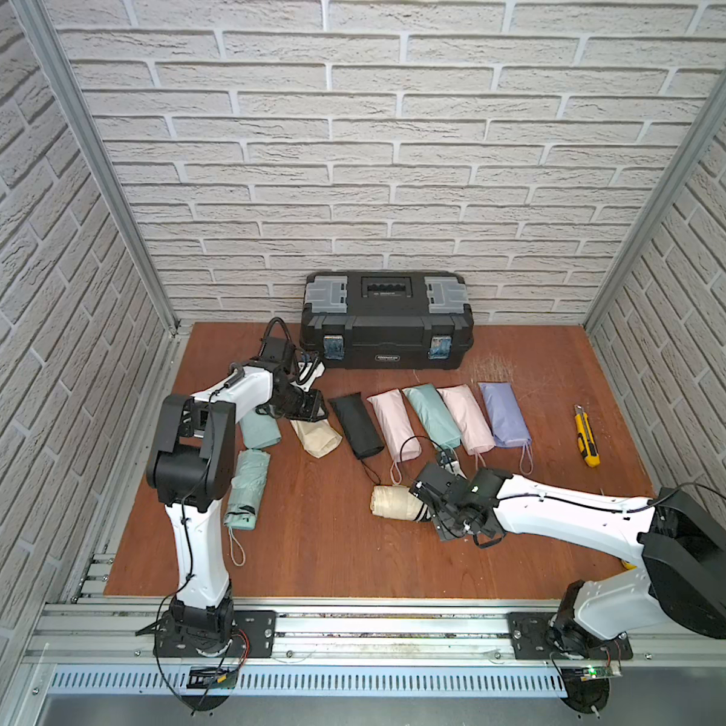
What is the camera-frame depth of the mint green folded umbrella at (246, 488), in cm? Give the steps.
Edges: (236, 528), (256, 448)
Real size ~ 16.4 cm
Size in pixels = sqrt((256 - 236)**2 + (528 - 448)**2) = 82 px
Focal length ~ 440 px
Depth = focal length * real size / size in pixels = 440 * 16.4 / 82 = 88.0 cm
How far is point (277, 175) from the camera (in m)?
0.94
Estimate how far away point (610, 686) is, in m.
0.72
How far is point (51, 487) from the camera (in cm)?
78.8
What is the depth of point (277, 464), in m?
0.96
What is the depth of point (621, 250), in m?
1.09
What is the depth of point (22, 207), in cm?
70.6
